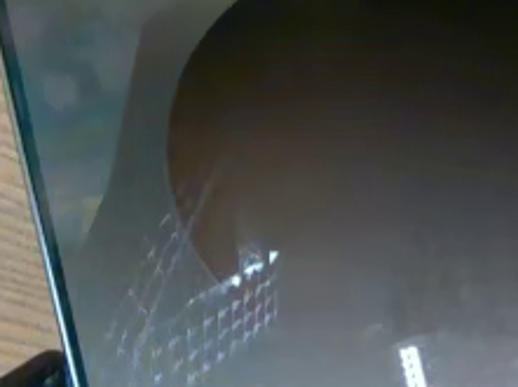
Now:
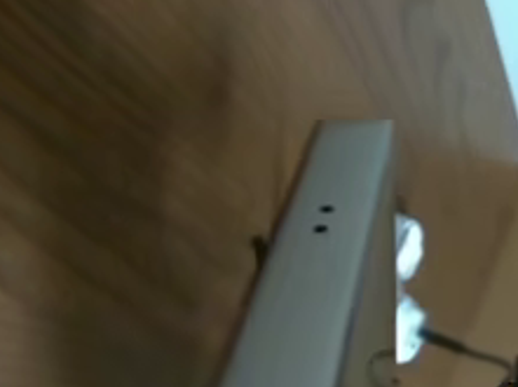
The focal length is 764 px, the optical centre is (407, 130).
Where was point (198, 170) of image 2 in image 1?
hidden
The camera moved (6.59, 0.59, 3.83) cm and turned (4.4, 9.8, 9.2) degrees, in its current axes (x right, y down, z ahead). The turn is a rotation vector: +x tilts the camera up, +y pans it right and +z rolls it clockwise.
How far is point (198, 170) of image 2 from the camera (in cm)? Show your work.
Same point in image 1: hidden, so can't triangulate
Estimated depth ≈ 37.0 cm
